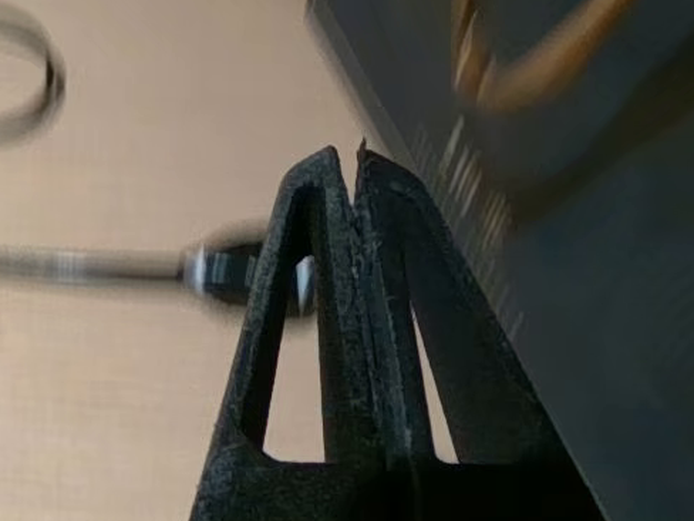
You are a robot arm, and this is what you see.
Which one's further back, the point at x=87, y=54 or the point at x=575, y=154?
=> the point at x=87, y=54
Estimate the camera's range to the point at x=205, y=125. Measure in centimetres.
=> approximately 37.7 centimetres
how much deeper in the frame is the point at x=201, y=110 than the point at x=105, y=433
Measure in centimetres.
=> approximately 10.2 centimetres
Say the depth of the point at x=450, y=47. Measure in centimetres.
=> approximately 30.9 centimetres
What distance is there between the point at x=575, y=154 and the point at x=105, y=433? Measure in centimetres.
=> approximately 16.0 centimetres
